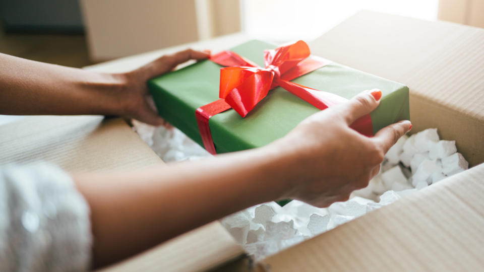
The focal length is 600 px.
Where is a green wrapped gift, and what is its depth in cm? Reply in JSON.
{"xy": [271, 109], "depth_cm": 67.9}
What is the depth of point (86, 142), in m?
0.750
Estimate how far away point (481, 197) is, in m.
0.573
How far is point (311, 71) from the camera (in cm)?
73.7
